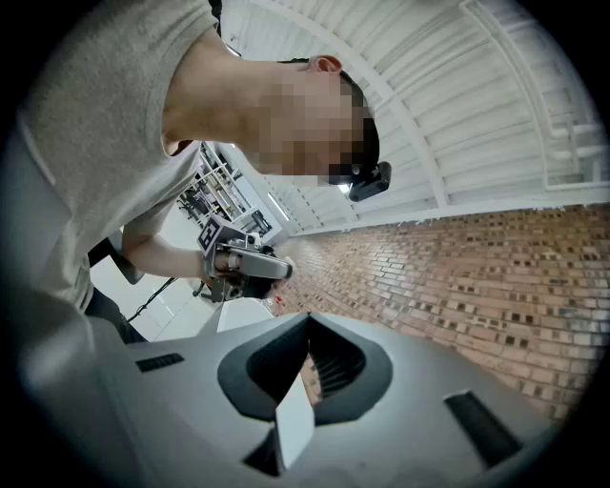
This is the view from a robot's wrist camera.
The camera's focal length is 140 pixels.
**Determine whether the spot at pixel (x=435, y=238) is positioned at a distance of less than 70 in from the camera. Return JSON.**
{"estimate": true}

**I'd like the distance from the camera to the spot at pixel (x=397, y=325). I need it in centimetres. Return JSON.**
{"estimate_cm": 69.3}

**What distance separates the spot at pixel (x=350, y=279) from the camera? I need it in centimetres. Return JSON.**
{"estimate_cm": 136.7}

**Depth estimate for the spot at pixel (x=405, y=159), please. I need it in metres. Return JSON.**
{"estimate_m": 1.423}

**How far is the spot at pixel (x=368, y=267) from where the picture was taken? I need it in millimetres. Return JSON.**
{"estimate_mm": 1345}

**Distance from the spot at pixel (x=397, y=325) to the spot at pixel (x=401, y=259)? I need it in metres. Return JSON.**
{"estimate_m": 0.611}

